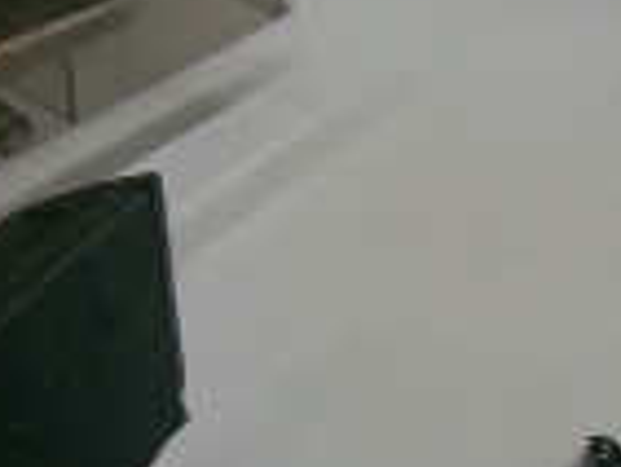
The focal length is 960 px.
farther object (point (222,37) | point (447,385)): point (222,37)
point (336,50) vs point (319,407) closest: point (319,407)
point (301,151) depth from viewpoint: 291 millimeters
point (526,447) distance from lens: 209 millimeters
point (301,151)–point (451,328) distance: 81 millimeters
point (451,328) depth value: 237 millimeters
